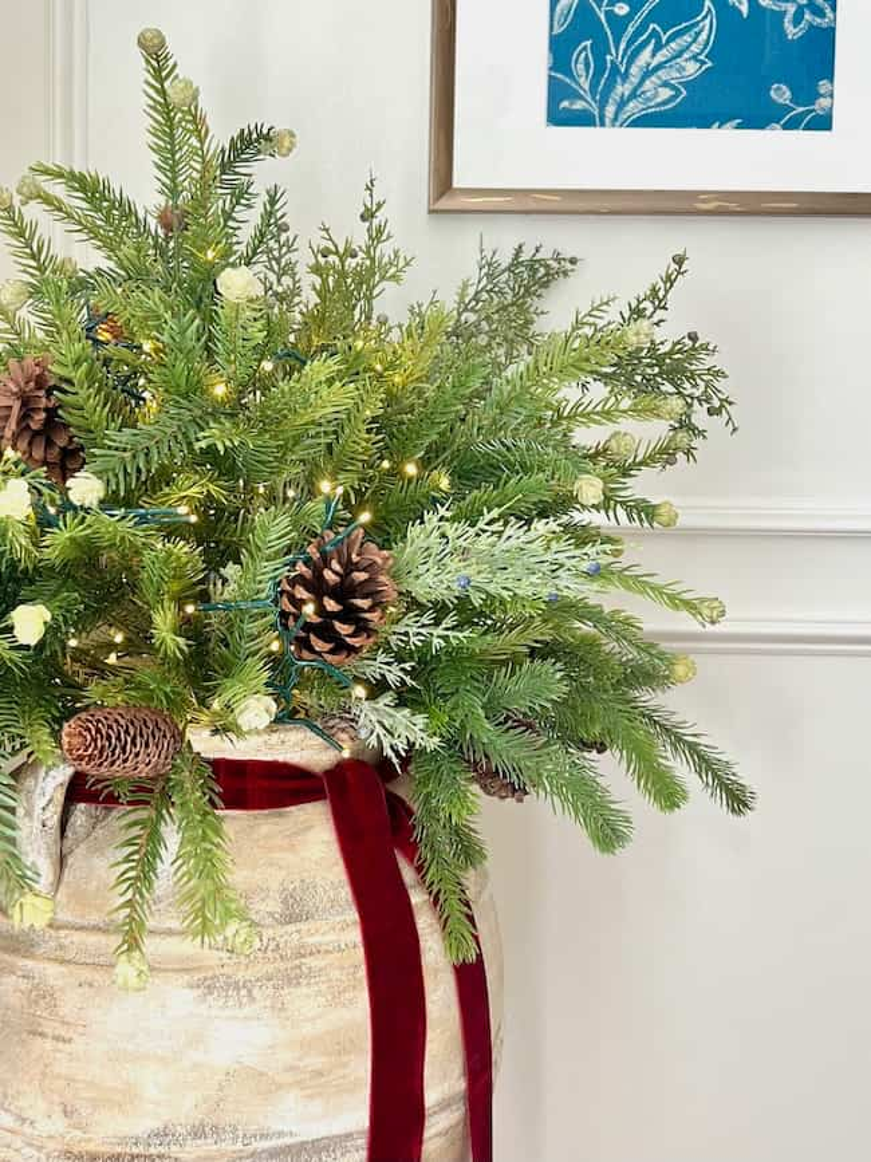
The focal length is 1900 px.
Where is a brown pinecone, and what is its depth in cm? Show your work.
Location: (338, 598)
Edges: (311, 661), (365, 532)
Apparent size = √((365 − 311)² + (661 − 532)²) = 140 px
Real size ≈ 8.0 cm
Depth = focal length × real size / apparent size = 1900 × 8.0 / 140 = 108.6 cm
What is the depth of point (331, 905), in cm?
116.1
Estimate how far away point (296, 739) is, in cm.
117.3
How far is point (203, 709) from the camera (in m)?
1.142
